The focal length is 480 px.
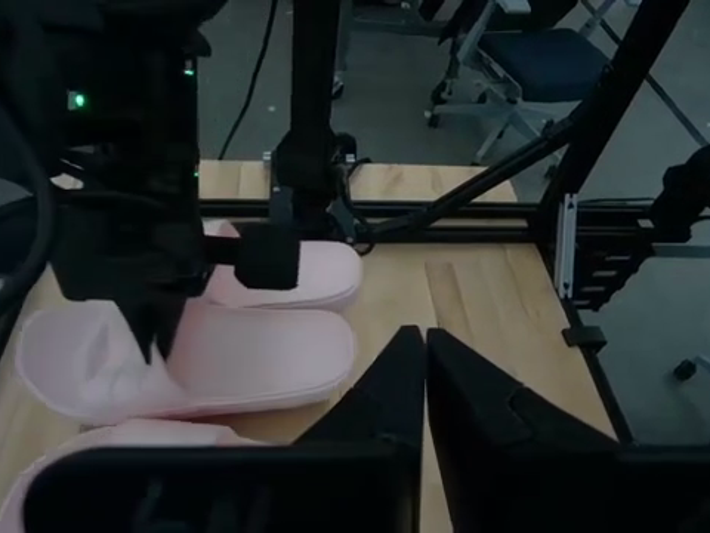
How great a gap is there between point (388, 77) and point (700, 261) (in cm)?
194.1

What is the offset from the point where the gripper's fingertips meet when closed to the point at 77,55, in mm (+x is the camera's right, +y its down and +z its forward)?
(-137, -112, 107)

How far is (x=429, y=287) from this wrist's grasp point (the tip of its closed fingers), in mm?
596

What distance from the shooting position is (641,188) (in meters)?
2.432

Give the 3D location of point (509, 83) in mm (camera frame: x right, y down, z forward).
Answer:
(697, -823, 2127)

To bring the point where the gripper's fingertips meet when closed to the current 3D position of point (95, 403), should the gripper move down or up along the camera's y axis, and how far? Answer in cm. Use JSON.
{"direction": "down", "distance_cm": 8.1}

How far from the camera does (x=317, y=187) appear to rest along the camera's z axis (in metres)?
0.615

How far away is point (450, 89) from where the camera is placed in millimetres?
2625

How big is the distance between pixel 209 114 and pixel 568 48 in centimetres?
170.9

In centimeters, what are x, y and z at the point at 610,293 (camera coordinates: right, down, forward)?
(48.1, 5.2, 87.5)

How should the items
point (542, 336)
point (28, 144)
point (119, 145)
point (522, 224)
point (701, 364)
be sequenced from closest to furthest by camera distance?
point (28, 144)
point (119, 145)
point (542, 336)
point (522, 224)
point (701, 364)

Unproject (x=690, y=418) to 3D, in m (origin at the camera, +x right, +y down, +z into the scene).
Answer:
(1.156, 0.524, 1.575)

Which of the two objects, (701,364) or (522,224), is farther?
(701,364)

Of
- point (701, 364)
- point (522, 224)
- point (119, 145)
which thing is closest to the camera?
point (119, 145)

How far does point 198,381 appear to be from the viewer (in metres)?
0.381

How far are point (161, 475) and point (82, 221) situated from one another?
9.74 inches

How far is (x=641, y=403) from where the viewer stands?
1.601 m

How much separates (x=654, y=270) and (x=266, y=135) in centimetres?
187.7

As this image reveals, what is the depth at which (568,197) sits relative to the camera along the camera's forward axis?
0.697 m

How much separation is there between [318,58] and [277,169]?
5.97 inches

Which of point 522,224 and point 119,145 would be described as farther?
point 522,224

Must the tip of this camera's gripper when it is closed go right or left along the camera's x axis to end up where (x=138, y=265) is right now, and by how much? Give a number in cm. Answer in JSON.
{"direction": "left", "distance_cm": 12.8}

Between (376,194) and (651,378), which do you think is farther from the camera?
(651,378)

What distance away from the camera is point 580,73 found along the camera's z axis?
6.271ft

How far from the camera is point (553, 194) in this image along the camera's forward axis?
0.704 meters

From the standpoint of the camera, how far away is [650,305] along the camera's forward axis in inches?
74.79

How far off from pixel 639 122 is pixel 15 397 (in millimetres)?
3343
